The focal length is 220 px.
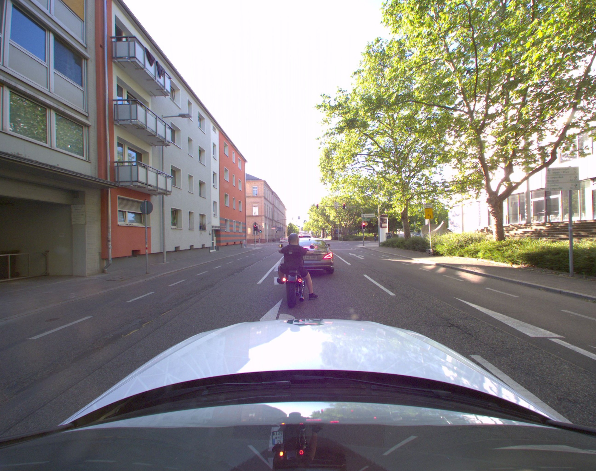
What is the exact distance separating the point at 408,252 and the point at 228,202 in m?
18.8

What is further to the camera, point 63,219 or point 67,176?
point 63,219

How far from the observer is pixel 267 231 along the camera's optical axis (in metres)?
51.7

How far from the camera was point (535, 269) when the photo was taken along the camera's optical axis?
844 cm

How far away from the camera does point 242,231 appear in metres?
30.0

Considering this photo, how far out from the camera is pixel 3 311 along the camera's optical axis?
201 inches

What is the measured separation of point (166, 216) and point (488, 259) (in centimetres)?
1771

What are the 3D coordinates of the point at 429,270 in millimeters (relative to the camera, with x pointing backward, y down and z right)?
(-9631, 1532, 5506)

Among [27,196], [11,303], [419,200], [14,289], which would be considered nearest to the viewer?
[11,303]

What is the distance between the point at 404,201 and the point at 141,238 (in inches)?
732

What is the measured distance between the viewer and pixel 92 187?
899 cm

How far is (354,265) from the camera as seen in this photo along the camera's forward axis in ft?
35.6

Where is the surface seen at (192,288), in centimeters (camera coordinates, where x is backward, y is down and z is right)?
(-703, 168, -347)

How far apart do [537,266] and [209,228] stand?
20.6 meters

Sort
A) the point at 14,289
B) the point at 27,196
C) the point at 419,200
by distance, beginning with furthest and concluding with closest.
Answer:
the point at 419,200
the point at 27,196
the point at 14,289

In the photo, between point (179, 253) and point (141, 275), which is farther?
point (179, 253)

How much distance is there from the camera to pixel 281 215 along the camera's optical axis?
7871 cm

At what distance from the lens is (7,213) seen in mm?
9087

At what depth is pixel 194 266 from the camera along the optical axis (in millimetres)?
12483

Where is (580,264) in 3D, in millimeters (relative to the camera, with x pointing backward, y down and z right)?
(-7135, 949, 8908)

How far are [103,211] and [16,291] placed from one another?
3982 millimetres

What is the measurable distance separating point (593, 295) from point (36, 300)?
45.6 feet

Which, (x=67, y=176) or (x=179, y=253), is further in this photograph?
(x=179, y=253)
